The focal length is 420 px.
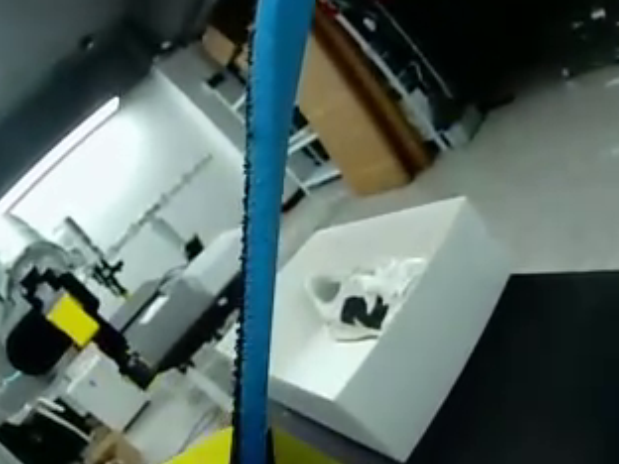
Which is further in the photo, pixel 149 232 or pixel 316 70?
pixel 149 232

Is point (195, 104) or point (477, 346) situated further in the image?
point (195, 104)

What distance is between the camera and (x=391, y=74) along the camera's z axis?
326.9 centimetres

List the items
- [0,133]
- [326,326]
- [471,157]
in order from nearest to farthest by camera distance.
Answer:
[326,326]
[471,157]
[0,133]

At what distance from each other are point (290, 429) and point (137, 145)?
15.635 feet

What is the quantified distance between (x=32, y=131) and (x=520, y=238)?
4975 millimetres

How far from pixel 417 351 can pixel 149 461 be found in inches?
114.45

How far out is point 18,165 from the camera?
401.7 cm

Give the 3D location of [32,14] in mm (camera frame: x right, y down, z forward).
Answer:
(-2450, -2142, 2911)

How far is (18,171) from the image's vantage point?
4.01 metres

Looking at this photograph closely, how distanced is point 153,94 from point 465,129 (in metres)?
3.70

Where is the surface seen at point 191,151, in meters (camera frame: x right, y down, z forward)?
(-1.426, -1.012, 4.975)

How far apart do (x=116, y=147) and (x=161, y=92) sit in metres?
0.94

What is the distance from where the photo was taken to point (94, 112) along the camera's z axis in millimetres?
4474

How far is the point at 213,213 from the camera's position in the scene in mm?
4991

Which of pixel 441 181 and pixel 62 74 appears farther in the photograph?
pixel 62 74

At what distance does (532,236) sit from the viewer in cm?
181.5

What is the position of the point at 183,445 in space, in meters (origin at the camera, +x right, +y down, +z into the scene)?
(-0.829, 1.433, 2.479)

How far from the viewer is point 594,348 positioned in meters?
0.36

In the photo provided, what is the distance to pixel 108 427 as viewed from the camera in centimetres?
323.2

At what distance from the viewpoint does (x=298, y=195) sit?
5.60 m

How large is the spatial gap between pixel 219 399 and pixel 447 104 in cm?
300.6

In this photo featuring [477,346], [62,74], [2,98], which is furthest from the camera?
[62,74]
